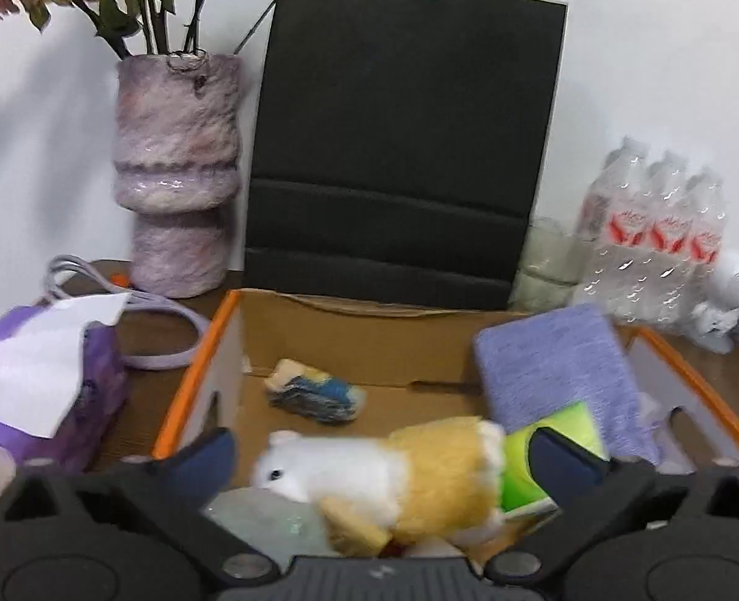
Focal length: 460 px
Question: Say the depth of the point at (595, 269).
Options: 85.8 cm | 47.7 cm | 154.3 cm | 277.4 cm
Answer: 47.7 cm

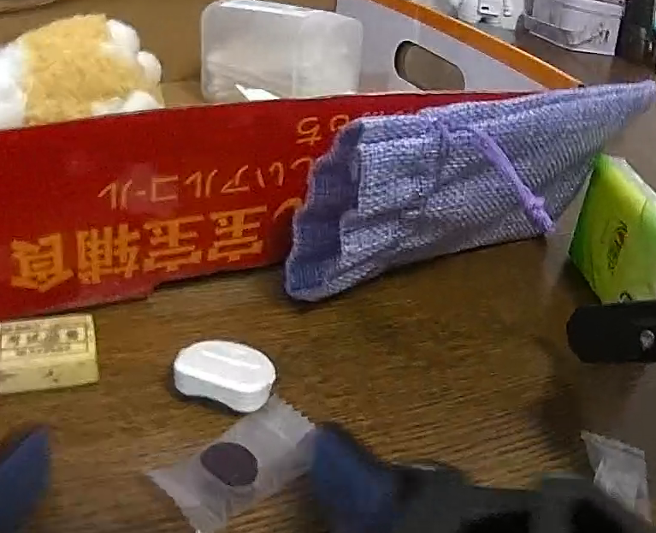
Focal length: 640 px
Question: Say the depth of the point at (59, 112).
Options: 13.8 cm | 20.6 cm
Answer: 20.6 cm

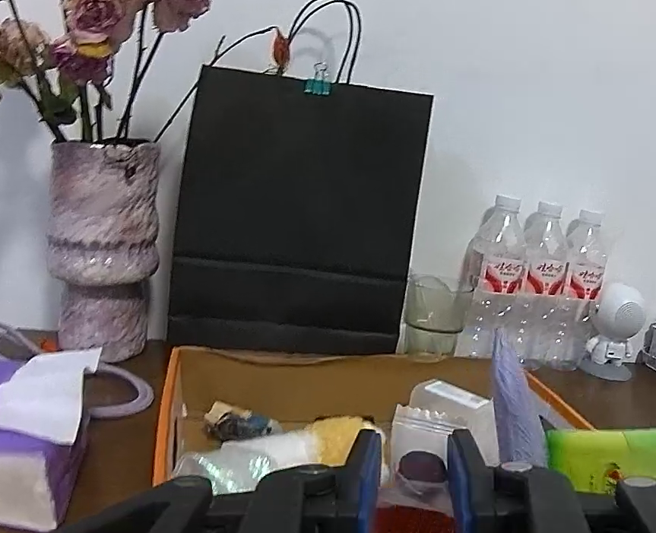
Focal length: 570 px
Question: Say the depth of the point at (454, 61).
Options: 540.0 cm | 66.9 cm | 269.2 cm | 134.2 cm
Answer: 66.9 cm

